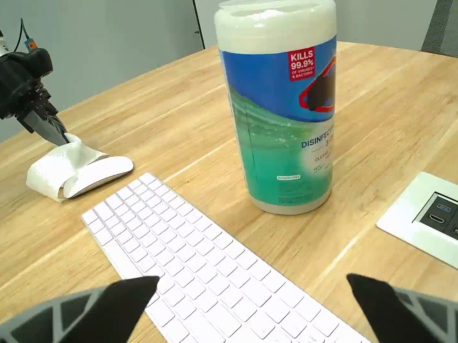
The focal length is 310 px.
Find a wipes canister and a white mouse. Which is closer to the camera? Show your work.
Wipes canister: at (277, 38), depth ~ 23.0 cm
White mouse: at (104, 170), depth ~ 46.3 cm
Comparison: 23.0 < 46.3
Closer to the camera: wipes canister
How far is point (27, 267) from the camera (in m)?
0.35
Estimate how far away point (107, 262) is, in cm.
34.4
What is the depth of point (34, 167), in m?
0.45
